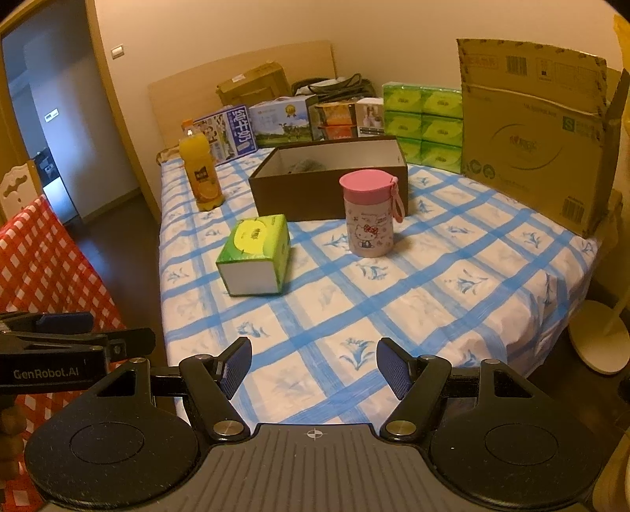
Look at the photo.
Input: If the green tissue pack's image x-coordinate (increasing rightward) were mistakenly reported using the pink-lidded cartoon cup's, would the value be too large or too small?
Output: Too large.
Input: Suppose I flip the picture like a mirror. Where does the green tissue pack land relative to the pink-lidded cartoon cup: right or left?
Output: Right.
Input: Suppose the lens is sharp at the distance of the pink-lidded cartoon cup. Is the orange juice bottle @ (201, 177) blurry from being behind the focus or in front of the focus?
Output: Behind the focus.
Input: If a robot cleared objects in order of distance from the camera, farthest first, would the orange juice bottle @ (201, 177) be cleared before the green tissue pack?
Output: Yes.
